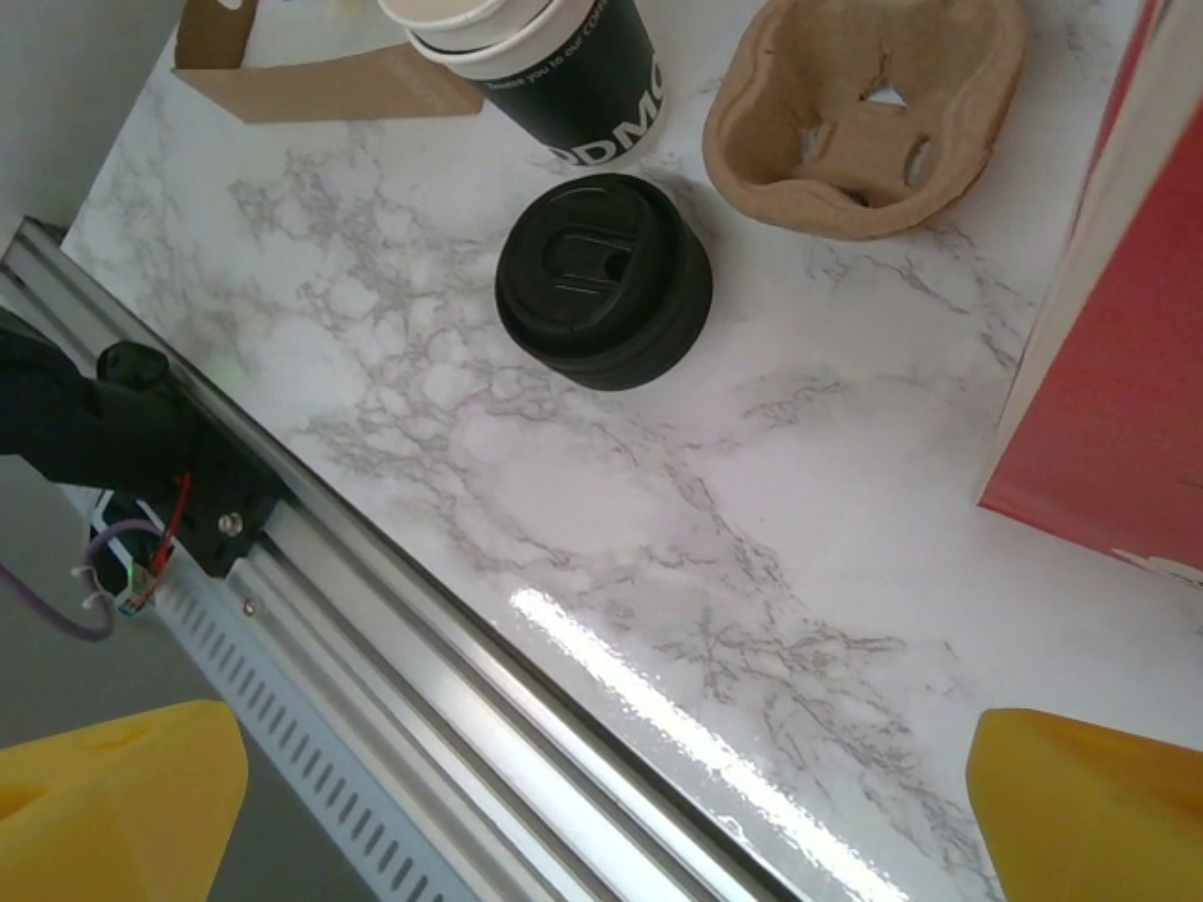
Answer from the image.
[request] In the real world, how wide is the black lid at x=604, y=273 in centimeters?
[reply] Approx. 9.3 cm.
[request] Distance, the black lid at x=604, y=273 to the brown pulp cup carrier at x=809, y=155 in centimeters?
[reply] Approx. 10.7 cm.
